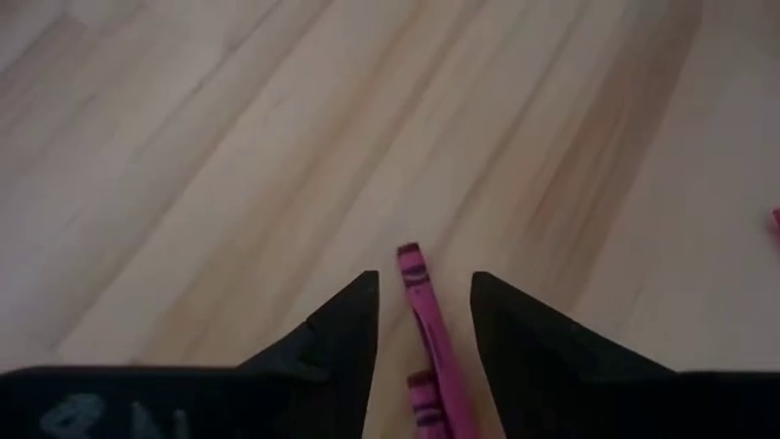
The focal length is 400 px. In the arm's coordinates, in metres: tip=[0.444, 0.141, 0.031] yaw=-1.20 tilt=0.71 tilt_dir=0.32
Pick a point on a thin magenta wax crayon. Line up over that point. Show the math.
Thin magenta wax crayon: pixel (425, 329)
Spot straight below the gripper: (421, 304)
Offset right in the picture ≈ 0.001 m
Offset up in the picture ≈ -0.008 m
Picture right, in the arm's axes = (cos(yaw), sin(yaw)) = (cos(-1.20), sin(-1.20)) = (0.362, -0.932)
Picture up, in the arm's axes = (-sin(yaw), cos(yaw)) = (0.932, 0.362)
Move = offset right × picture right + offset up × picture up = 0.001 × (0.362, -0.932) + (-0.008) × (0.932, 0.362) = (-0.007, -0.004) m
New position = tip + move = (0.444, 0.141) + (-0.007, -0.004) = (0.437, 0.137) m
Length of the move = √((-0.007)² + (-0.004)²) = 0.008 m
Lined up already (within 0.02 m)? 0.008 < 0.02, so yes
